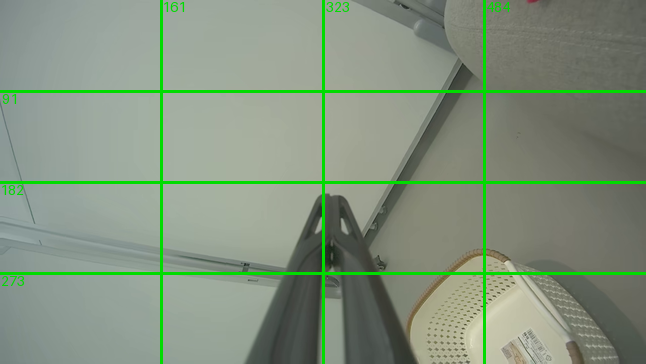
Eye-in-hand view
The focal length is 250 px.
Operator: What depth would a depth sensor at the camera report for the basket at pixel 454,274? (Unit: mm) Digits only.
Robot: 438
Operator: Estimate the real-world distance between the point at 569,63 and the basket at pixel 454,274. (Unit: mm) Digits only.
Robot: 367
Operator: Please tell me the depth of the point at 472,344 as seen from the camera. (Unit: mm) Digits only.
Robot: 503
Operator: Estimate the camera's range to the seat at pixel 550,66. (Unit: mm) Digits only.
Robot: 202
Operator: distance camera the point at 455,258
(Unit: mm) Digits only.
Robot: 613
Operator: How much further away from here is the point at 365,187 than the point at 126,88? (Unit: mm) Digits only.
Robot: 233
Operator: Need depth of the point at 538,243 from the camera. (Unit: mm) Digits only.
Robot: 443
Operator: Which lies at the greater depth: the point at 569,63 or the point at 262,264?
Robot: point at 262,264
